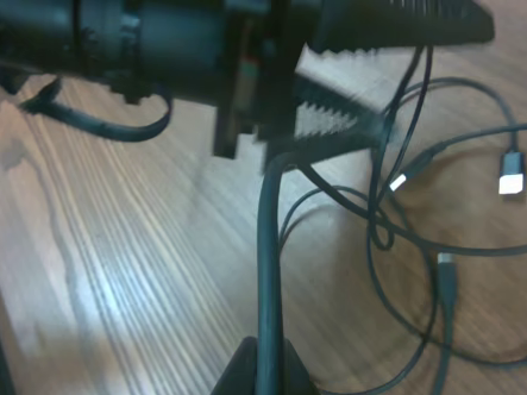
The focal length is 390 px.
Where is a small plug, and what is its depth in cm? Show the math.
Pixel: (513, 158)
Endpoints: (512, 152), (512, 194)
Apparent size = 194 - 152 = 42 px
True size ~ 2.9 cm
Depth = focal length * true size / apparent size = 390 * 2.9 / 42 = 26.9 cm
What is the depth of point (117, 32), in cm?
14.3
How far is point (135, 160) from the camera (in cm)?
40.8
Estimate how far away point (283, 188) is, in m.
0.329
